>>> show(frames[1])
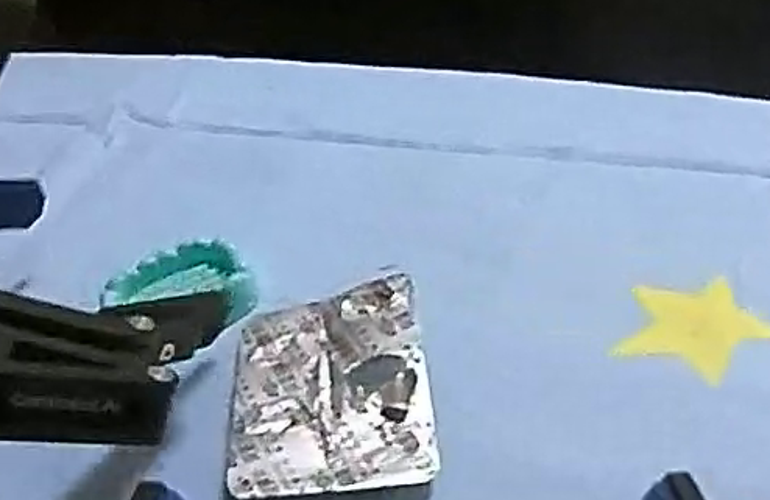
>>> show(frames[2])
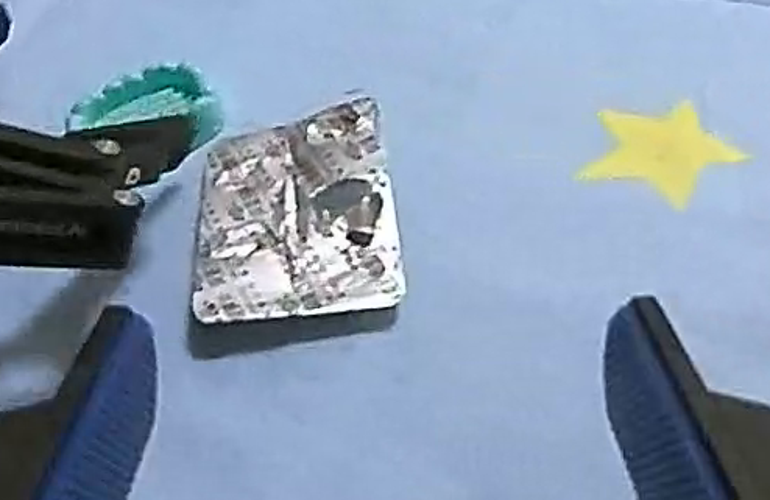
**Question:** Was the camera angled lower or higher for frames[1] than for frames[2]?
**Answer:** higher

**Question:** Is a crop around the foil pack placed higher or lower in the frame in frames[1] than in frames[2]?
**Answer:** lower

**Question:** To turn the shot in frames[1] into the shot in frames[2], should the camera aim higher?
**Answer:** no

